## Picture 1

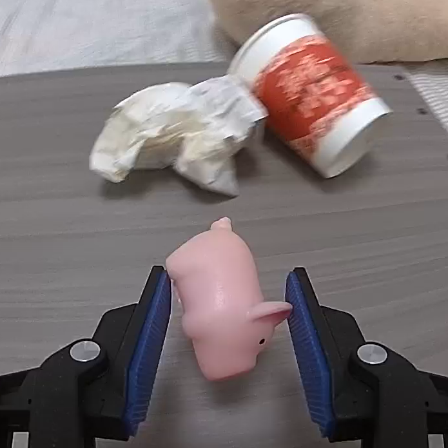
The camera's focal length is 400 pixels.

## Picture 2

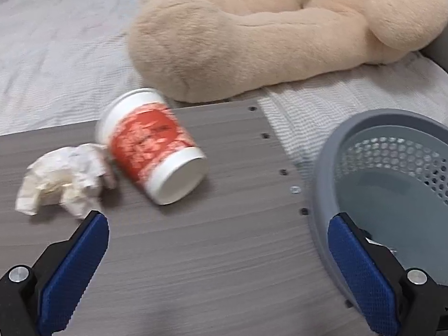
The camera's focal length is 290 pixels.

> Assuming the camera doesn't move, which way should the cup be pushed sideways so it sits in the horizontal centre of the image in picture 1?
Left
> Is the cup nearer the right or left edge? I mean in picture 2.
Left
